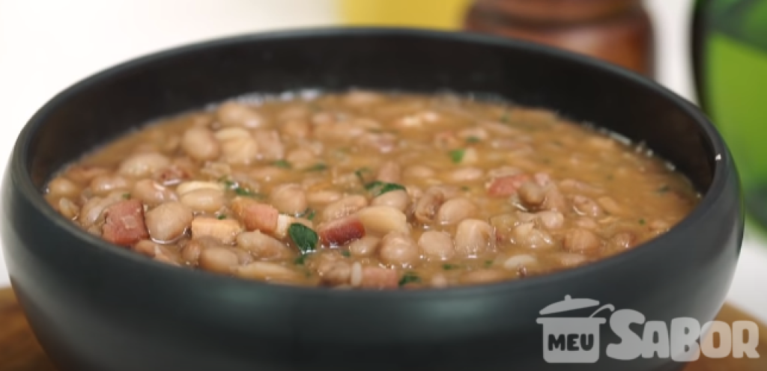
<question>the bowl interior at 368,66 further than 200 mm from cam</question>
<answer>Yes</answer>
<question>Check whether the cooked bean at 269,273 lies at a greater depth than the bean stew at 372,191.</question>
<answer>No</answer>
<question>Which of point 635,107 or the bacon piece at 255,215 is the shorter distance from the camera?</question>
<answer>That would be the bacon piece at 255,215.</answer>
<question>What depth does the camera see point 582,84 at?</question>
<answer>Its depth is about 386 mm.</answer>
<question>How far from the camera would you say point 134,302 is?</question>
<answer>269 mm.</answer>
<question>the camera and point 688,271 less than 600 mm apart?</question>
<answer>Yes</answer>
